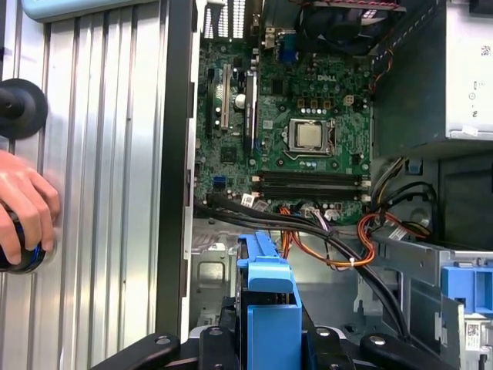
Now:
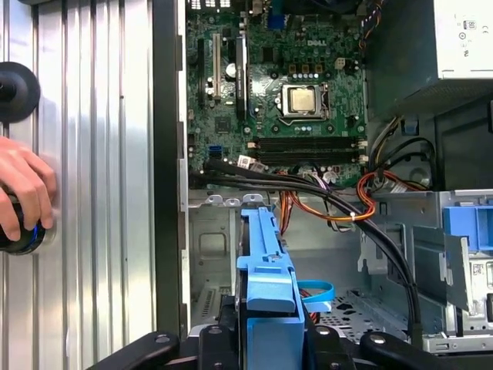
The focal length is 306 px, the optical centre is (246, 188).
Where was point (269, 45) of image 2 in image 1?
[279, 77]
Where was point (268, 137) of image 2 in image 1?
[273, 170]
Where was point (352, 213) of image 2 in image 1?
[351, 258]
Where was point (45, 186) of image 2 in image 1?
[48, 208]
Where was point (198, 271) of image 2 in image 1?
[195, 299]
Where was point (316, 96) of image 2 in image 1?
[323, 132]
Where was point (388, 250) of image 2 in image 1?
[384, 299]
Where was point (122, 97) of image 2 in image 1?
[129, 119]
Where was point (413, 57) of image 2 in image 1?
[422, 109]
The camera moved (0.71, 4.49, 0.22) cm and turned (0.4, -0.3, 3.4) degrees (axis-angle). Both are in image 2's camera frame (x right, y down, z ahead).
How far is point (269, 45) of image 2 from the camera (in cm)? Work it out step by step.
Match in image 1: (279, 77)
Lens distortion: small
Corrected for the turn = (279, 77) rotated by (-0.4, 0.3, -3.4) degrees = (274, 78)
Disparity in y = 78 - 45 = 33 px
Pixels from centre = 78 - 188 = -110 px
Depth = (focal length * move down - pixels from centre * move ahead) / disparity = (306 * 4.49 - (-110) * 0.22) / 33 = (1373.94 - (-24.2)) / 33 = 1398.14 / 33 = 42.4 cm
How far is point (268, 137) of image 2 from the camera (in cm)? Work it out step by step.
Match in image 1: (273, 170)
Lens distortion: small
Corrected for the turn = (273, 170) rotated by (-0.4, 0.3, -3.4) degrees = (274, 171)
Disparity in y = 171 - 137 = 34 px
Pixels from centre = 171 - 188 = -17 px
Depth = (focal length * move down - pixels from centre * move ahead) / disparity = (306 * 4.49 - (-17) * 0.22) / 34 = (1373.94 - (-3.74)) / 34 = 1377.68 / 34 = 40.5 cm
